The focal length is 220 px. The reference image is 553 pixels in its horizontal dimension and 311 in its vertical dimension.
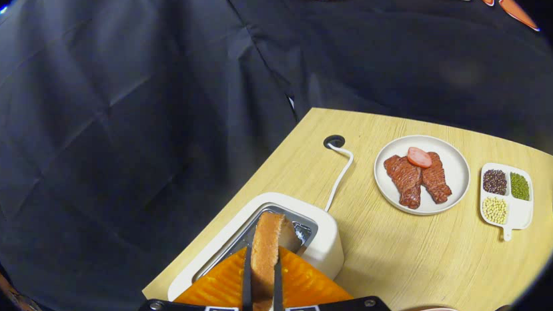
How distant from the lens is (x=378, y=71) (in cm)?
58.1

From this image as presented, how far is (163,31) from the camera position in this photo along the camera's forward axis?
1.783 feet

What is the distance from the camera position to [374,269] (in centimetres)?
27.6

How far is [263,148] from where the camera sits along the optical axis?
1005mm

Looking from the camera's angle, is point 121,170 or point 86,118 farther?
point 121,170

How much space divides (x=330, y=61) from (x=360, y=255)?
2.260 ft

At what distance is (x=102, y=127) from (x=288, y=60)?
0.733 metres

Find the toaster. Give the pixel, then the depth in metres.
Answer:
[324,245], 0.187 metres

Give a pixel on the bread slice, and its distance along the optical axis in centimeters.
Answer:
[267,245], 12.9 centimeters

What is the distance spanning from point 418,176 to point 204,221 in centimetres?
83.5

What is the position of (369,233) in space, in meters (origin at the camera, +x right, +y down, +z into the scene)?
(0.162, 0.150, 0.328)

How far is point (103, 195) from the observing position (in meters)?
0.540

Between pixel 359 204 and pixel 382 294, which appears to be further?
pixel 359 204

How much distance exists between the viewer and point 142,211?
0.658 meters

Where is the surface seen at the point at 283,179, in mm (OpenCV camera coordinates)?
(16, 64, 499)

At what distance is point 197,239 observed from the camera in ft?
1.418

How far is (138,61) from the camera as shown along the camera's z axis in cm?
52.1

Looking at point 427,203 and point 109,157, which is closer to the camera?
point 427,203

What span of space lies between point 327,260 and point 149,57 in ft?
2.466
